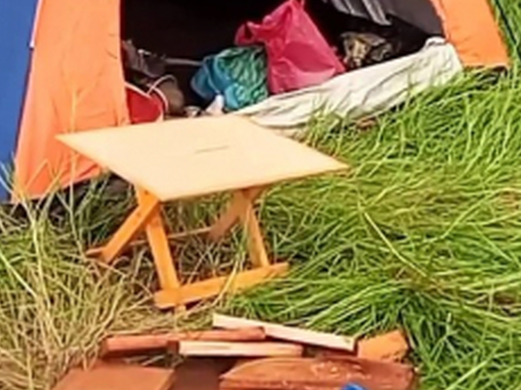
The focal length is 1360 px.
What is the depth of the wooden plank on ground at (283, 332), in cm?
191.3
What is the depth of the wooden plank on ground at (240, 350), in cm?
188.3
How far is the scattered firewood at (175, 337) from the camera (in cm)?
191.9
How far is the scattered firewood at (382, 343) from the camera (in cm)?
193.7
